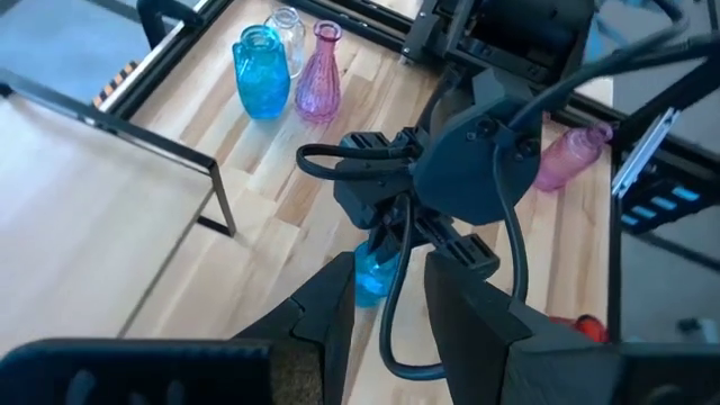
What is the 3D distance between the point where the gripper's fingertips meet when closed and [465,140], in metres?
0.10

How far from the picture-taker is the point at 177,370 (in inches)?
1.40

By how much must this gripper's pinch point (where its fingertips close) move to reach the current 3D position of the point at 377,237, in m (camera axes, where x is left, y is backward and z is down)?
(-0.005, -0.245, 0.012)

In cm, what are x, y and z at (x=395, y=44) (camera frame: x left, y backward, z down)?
(-5.9, -64.7, -28.8)

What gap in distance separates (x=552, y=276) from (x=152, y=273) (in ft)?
1.67

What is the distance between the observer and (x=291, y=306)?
0.07 m

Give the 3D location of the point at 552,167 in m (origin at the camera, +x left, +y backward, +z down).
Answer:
(-0.293, -0.557, -0.060)

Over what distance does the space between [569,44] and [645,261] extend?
1.84 m

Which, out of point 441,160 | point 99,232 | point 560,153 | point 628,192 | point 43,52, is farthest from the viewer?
point 43,52

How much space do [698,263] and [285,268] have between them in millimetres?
2069

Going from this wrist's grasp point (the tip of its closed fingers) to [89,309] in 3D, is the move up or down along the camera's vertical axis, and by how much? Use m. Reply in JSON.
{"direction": "down", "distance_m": 0.058}

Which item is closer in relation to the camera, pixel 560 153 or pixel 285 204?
pixel 285 204

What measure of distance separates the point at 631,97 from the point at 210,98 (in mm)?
874

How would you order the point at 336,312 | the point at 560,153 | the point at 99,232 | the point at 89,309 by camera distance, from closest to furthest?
the point at 336,312 → the point at 89,309 → the point at 99,232 → the point at 560,153

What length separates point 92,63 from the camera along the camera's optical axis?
1499 millimetres

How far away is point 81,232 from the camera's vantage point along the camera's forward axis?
11.34 inches

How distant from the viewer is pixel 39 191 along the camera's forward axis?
0.963ft

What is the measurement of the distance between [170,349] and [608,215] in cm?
70.5

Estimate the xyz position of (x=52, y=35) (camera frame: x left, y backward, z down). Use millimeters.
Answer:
(1294, -1507, -712)

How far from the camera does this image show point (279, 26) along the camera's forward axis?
50.4 centimetres

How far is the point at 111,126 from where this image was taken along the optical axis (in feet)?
0.97

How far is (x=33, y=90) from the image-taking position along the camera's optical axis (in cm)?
29.6

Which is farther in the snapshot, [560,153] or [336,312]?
[560,153]

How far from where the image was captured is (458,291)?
0.260 ft

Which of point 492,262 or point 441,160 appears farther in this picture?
point 492,262

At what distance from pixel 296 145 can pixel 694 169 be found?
718 mm

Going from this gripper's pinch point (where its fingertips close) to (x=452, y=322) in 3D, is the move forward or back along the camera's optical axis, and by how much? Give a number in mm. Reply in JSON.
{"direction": "back", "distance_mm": 26}
